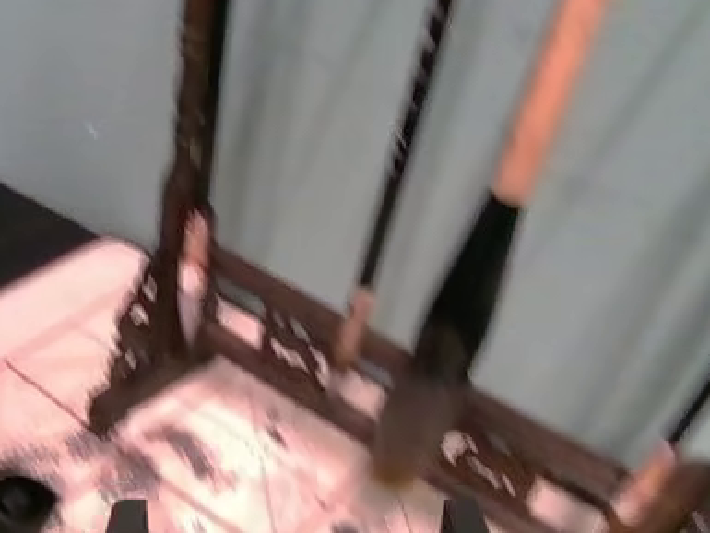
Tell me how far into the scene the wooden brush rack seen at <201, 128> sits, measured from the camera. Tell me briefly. Approximately 29.4 cm.
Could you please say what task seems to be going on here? The robot or gripper seems to be handling brushes at a rack, perhaps hanging one up or taking one down.
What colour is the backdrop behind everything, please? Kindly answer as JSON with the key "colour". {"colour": "grey-blue"}
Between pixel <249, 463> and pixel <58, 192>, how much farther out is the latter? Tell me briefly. Approximately 15.9 cm.
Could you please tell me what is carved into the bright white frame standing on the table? The frame is actually dark brown rather than white, and it has openwork carving along its base.
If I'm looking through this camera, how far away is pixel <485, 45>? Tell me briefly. 35.0 cm, roughly.
